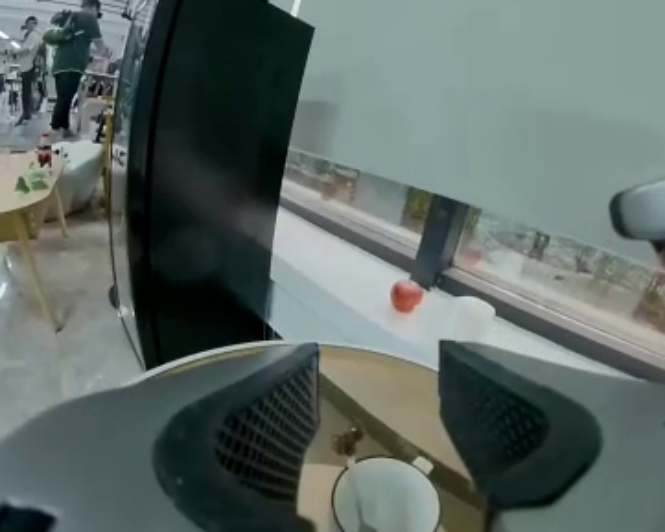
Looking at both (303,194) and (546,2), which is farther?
(303,194)

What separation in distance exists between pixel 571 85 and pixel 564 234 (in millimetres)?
339

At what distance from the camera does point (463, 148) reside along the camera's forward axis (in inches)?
23.39

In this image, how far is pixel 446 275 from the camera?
803 millimetres

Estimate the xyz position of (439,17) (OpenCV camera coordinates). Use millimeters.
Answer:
(274, -682, 535)

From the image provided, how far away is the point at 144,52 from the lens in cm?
40.1

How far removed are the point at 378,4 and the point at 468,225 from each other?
0.812 metres

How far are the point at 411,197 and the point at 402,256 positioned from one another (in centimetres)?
26.2

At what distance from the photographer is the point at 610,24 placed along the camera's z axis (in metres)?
0.264

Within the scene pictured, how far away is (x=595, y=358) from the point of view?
1.736 feet

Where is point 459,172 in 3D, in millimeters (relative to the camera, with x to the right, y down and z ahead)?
(316, -231, 616)

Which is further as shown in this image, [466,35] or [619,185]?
[466,35]

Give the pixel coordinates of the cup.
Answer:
[385, 507]

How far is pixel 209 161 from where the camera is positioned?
609mm

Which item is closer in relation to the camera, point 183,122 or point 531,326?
point 183,122

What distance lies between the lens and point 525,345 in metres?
0.604

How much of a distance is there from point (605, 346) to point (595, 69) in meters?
0.684

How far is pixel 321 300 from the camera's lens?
0.769 metres
